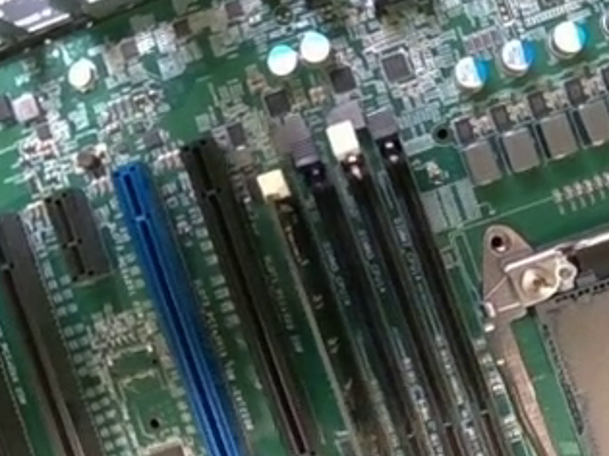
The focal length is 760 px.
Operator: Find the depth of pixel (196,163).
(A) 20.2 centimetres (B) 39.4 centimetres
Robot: A
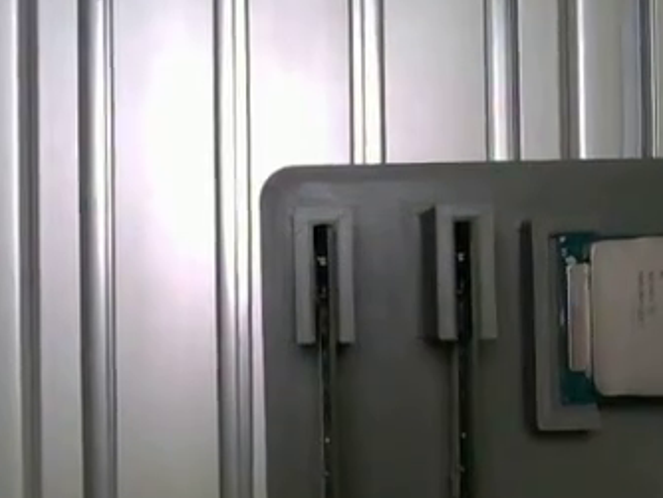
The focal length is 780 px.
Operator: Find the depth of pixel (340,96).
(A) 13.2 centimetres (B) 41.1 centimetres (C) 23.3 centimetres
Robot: C
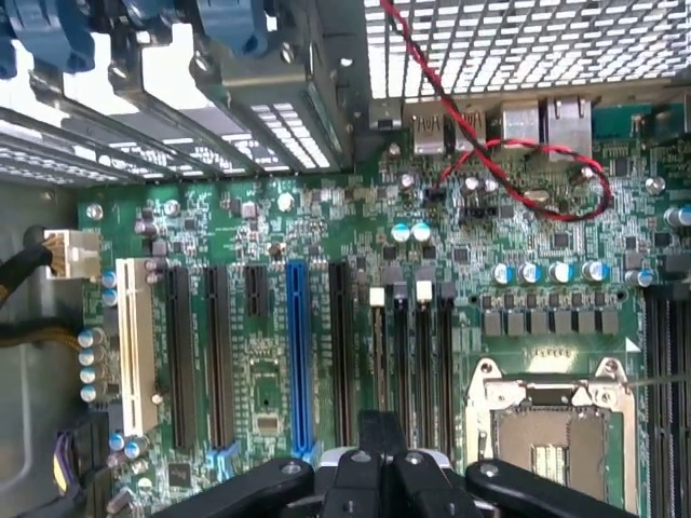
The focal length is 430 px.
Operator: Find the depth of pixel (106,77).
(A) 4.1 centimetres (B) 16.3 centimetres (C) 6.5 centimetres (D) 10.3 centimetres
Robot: D
